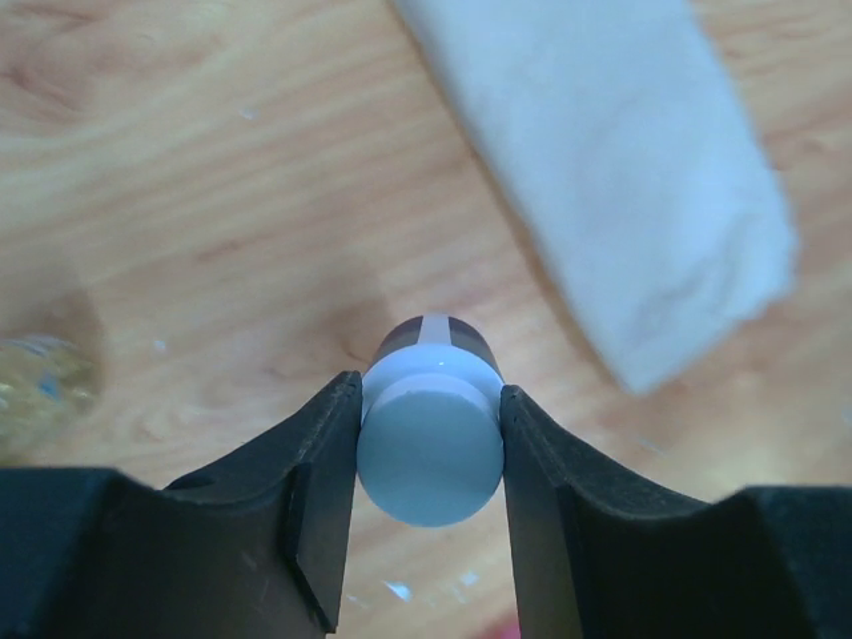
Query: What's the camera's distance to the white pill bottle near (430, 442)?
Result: Depth: 133 millimetres.
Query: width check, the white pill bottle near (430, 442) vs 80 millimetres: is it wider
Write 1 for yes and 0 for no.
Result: 0
